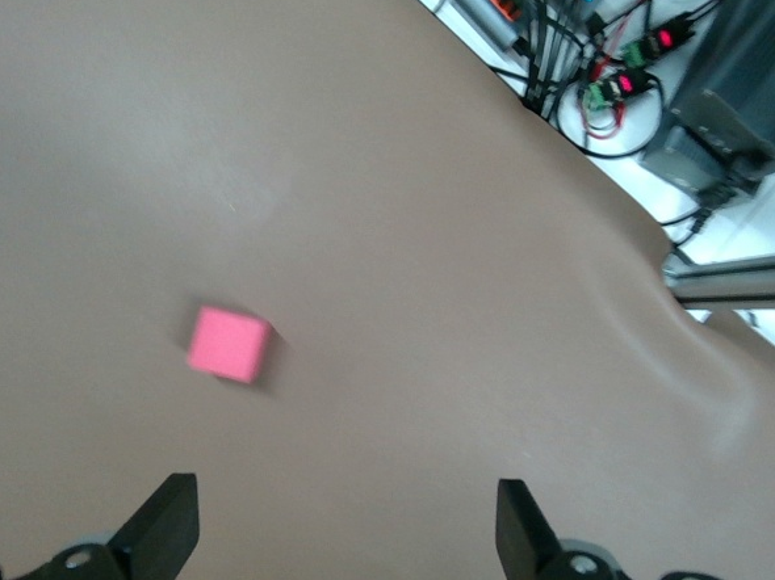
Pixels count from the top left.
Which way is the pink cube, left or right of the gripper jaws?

Left.

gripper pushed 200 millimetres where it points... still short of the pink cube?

Yep.

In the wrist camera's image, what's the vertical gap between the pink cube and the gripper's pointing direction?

Up: 3 millimetres.

